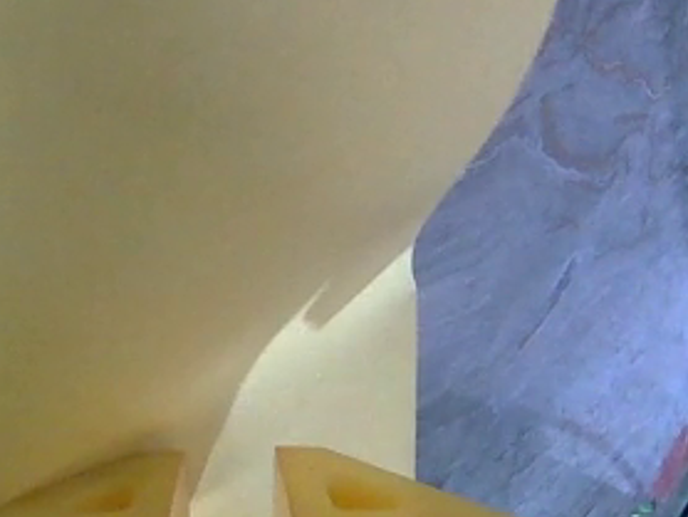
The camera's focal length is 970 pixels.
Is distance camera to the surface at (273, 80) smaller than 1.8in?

No.

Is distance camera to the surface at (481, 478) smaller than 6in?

No.

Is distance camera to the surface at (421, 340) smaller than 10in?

Yes.

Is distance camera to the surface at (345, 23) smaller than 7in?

Yes.

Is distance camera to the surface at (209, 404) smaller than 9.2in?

Yes.

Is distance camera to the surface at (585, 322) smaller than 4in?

No.

